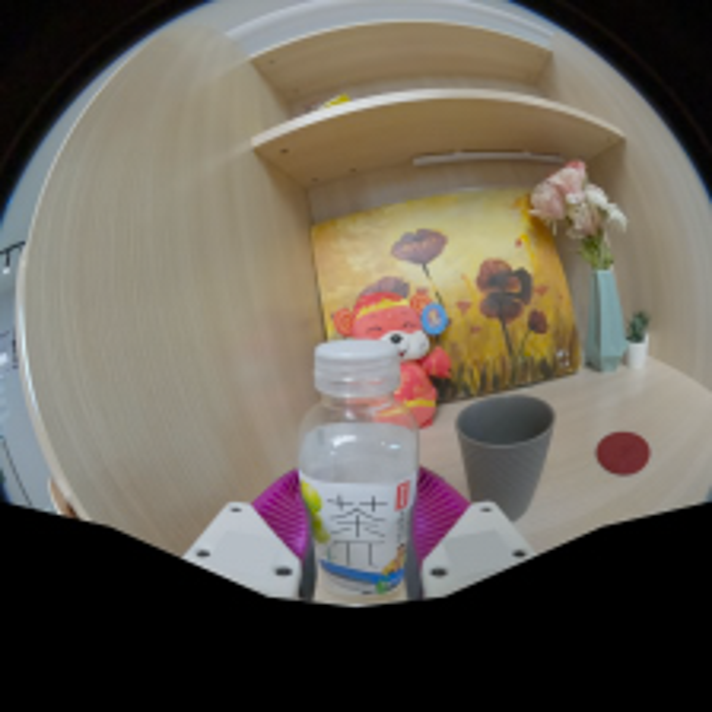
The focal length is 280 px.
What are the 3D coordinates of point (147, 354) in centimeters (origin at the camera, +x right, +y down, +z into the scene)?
(-14.7, 0.0, 15.4)

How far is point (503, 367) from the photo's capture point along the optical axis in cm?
45.9

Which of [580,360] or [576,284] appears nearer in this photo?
[580,360]

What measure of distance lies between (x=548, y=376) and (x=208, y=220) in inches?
23.19

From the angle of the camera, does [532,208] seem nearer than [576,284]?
Yes

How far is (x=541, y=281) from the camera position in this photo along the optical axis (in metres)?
0.437

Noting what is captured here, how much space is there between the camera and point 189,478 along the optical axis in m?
0.168

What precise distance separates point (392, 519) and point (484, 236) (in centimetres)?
52.0

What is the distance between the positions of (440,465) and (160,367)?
0.321 metres

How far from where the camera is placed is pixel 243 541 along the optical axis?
7.1 cm

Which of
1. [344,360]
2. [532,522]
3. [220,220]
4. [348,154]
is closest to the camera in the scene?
[344,360]

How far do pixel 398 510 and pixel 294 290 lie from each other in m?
0.382

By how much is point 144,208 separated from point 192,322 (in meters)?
0.112

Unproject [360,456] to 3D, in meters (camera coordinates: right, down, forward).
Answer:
(0.001, 0.038, 0.099)

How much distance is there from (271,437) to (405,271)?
36.9 cm

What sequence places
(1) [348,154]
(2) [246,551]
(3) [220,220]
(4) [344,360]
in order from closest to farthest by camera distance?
(2) [246,551] → (4) [344,360] → (3) [220,220] → (1) [348,154]

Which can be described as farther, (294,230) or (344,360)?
(294,230)

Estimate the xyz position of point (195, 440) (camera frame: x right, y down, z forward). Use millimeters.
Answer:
(-128, 68, 186)

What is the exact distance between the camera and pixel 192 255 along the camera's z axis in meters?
0.209

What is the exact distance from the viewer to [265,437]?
0.938ft

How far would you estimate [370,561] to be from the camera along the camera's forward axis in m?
0.104

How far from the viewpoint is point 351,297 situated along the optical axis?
522 millimetres

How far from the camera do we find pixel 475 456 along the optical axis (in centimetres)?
18.7
